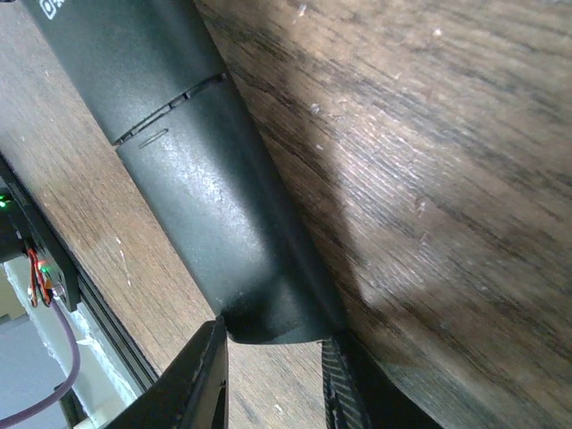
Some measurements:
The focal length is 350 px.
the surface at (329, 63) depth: 2.7 inches.
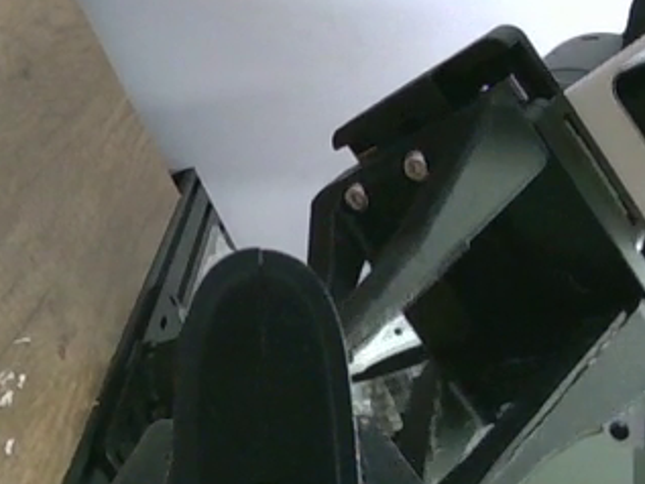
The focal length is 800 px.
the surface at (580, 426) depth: 7.1 inches.
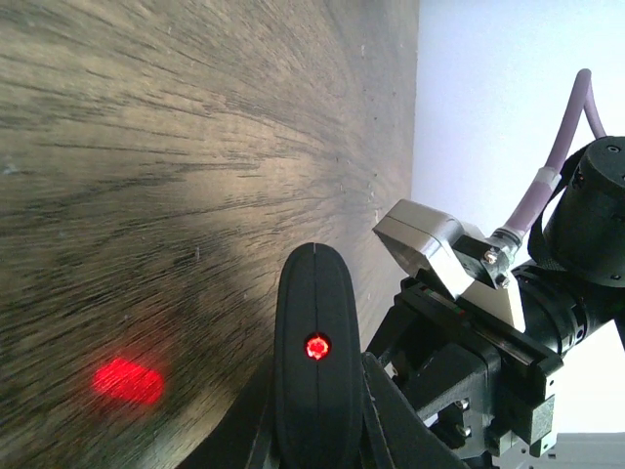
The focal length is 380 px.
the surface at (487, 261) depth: 6.2 inches.
